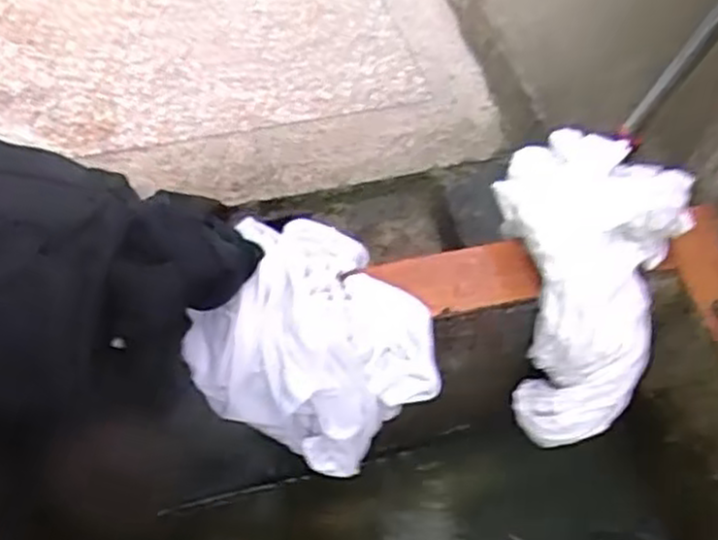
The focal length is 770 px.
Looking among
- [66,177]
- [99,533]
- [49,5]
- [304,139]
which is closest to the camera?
[66,177]

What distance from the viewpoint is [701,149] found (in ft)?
2.35

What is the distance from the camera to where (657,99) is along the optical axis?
84.3 cm

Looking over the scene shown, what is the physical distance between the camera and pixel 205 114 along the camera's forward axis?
1.47 metres

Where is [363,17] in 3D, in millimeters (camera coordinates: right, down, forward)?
(9, -538, 1645)

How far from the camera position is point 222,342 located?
0.52 meters

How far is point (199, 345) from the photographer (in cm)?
52.7

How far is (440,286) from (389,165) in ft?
3.03

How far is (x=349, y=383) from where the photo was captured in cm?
52.2

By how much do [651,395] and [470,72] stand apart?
1044 millimetres

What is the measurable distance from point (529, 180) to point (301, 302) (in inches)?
8.78

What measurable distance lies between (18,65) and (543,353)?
1.35 meters

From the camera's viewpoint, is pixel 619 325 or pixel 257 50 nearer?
pixel 619 325

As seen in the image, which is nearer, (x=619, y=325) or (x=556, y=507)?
(x=619, y=325)

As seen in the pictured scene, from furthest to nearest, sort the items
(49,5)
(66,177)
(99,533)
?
(49,5) → (99,533) → (66,177)

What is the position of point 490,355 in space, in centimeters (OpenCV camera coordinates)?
(10.8, 7.1, 63.4)

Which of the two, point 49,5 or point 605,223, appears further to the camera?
point 49,5

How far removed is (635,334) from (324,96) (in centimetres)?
107.2

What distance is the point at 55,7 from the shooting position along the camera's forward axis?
1.63 metres

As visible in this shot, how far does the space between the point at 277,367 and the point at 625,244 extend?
0.886ft

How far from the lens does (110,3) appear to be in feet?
5.35

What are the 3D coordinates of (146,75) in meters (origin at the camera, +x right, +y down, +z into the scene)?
(-0.425, -0.388, 1.536)

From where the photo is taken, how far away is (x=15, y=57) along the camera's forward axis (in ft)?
5.26
